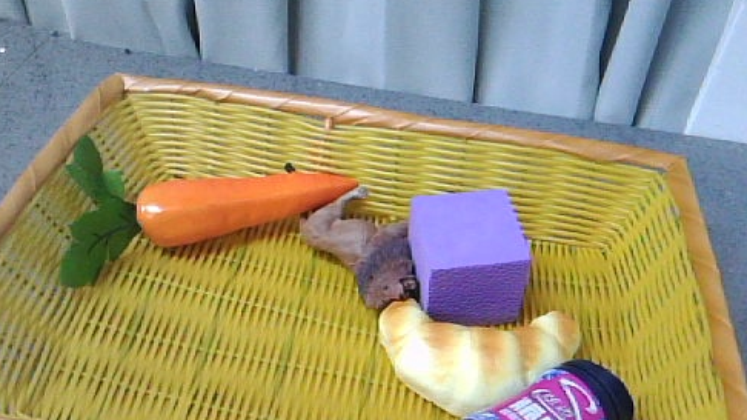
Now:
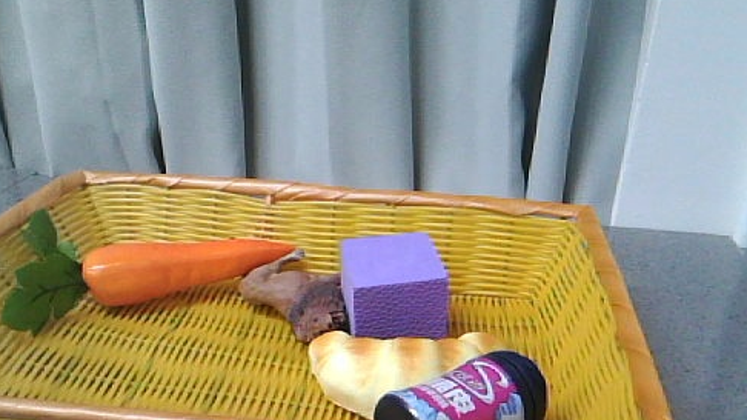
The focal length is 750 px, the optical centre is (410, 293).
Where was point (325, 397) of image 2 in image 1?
[397, 376]
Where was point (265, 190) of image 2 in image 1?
[324, 111]
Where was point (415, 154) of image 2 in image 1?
[480, 40]
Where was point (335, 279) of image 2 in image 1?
[403, 231]
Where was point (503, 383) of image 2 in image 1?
[591, 409]
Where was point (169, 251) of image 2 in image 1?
[226, 191]
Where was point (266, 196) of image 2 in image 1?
[325, 118]
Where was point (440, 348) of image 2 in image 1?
[521, 346]
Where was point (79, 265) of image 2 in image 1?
[132, 206]
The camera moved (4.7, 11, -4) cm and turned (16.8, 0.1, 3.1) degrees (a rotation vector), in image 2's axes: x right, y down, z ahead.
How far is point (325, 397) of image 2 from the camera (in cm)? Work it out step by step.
Match in image 1: (397, 376)
Lens distortion: small
With the camera's turn undone = (397, 376) rotated by (-16.8, -0.1, -3.1) degrees = (406, 614)
Shift in y = 614 - 397 = 217 px
Pixels from centre = 614 - 293 = 321 px
Depth = (focal length × move down - pixels from centre × move ahead) / shift = (750 × 11 - 321 × (-4)) / 217 = (8250 - (-1284)) / 217 = 9534 / 217 = 43.9 cm
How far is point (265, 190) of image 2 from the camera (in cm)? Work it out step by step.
Match in image 1: (324, 111)
Lens distortion: small
With the camera's turn undone = (324, 111) rotated by (-16.8, -0.1, -3.1) degrees = (321, 339)
Shift in y = 339 - 190 = 149 px
Pixels from centre = 339 - 293 = 46 px
Depth = (focal length × move down - pixels from centre × move ahead) / shift = (750 × 11 - 46 × (-4)) / 149 = (8250 - (-184)) / 149 = 8434 / 149 = 56.6 cm
